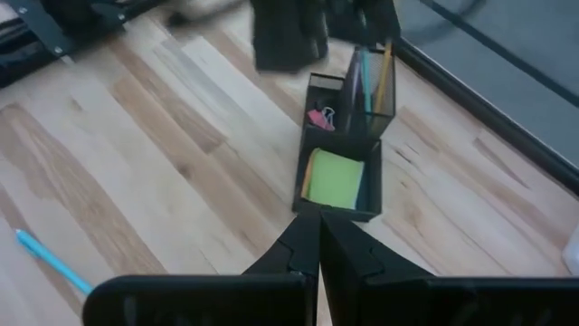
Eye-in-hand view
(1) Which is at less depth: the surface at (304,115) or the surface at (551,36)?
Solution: the surface at (304,115)
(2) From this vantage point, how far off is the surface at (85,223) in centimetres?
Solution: 36.9 cm
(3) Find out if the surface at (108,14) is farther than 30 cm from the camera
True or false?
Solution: true
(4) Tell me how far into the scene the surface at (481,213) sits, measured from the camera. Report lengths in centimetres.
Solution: 41.3 cm
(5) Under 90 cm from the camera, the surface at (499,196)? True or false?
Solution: true
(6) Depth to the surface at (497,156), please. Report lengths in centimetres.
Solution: 45.0 cm
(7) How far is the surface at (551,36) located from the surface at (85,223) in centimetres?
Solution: 246.9 cm
